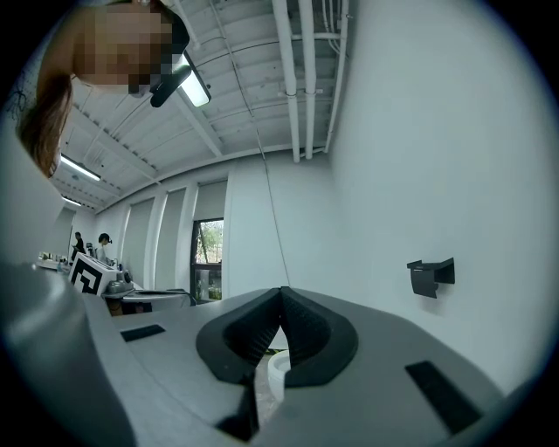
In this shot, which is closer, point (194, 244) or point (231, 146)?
point (231, 146)

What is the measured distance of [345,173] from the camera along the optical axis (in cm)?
129.3

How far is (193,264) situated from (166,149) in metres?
2.038

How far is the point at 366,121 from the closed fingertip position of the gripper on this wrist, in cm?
118.1

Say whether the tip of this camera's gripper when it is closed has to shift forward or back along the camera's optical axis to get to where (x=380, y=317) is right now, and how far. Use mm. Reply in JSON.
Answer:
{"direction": "back", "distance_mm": 54}

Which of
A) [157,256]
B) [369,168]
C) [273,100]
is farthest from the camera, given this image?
[157,256]

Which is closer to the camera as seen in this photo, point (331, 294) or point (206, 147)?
point (331, 294)

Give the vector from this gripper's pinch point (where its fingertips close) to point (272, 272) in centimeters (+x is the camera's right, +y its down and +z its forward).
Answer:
(-6.5, 52.8, 136.6)

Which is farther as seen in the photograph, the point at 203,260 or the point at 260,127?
the point at 203,260

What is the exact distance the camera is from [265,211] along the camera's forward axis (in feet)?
5.589

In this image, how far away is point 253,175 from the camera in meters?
1.908

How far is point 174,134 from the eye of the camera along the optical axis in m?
1.453

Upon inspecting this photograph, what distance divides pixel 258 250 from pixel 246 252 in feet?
0.530

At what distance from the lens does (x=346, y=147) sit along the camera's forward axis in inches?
45.85

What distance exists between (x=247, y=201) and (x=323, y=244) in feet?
3.772

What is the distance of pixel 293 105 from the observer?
1.014m

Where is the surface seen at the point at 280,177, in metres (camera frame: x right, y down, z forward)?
(0.023, -0.642, 1.822)

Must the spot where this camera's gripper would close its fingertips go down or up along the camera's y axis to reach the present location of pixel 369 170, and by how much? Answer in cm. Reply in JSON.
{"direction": "up", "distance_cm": 43.9}

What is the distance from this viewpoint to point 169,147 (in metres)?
1.651

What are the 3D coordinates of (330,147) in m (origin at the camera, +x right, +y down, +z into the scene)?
(0.719, -1.059, 1.632)

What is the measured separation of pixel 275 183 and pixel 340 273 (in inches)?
55.53

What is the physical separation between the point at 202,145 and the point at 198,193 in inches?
34.86

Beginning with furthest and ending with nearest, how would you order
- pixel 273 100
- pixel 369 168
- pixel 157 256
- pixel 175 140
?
pixel 157 256
pixel 175 140
pixel 273 100
pixel 369 168

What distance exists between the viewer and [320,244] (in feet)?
4.822

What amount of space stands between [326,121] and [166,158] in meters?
2.776

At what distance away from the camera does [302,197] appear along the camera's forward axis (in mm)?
1677

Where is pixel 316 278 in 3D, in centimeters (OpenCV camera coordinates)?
(41.5, 61.4, 137.2)
